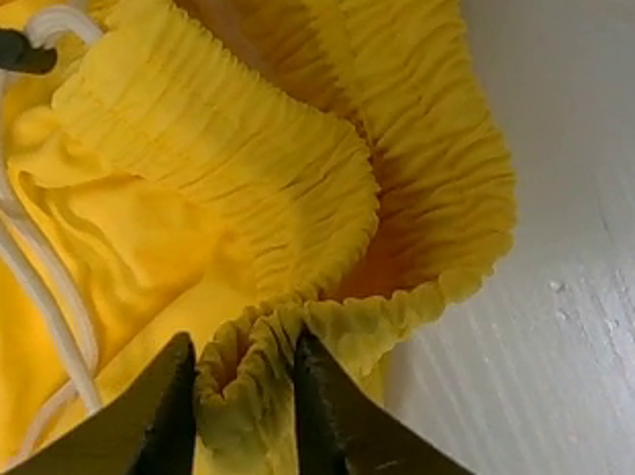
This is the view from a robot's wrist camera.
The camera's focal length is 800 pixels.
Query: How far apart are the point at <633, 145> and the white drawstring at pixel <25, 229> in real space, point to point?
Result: About 0.16 m.
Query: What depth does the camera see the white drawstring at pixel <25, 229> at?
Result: About 0.21 m.
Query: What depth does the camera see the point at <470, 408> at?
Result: About 0.23 m.
